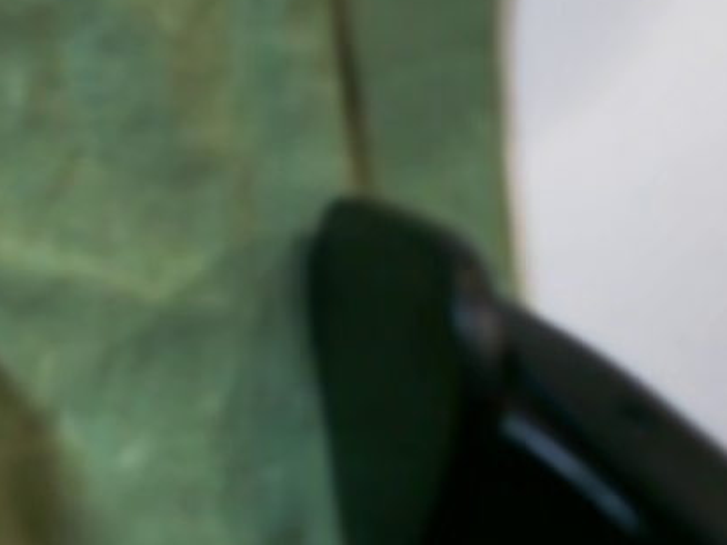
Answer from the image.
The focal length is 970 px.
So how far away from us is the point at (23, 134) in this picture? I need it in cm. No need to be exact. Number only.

10

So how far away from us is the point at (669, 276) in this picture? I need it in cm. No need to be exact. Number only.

13

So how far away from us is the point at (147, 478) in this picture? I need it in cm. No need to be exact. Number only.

10

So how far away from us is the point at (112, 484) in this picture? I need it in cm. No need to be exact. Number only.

10

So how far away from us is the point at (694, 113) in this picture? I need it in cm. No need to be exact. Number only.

13

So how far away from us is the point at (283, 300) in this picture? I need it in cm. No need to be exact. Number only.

10

